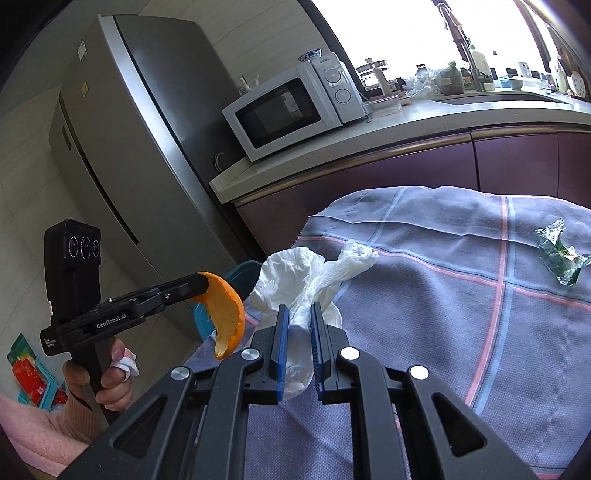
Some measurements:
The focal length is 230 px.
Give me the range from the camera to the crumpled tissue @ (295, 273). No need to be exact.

13 cm

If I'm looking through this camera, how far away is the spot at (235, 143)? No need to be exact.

83 cm

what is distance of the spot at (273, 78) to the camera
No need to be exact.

56 cm

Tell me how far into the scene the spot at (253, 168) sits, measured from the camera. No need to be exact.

72 cm

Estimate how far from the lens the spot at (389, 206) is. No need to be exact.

30 cm

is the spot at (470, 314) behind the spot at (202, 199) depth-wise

no

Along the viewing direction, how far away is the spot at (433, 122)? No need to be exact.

38 cm

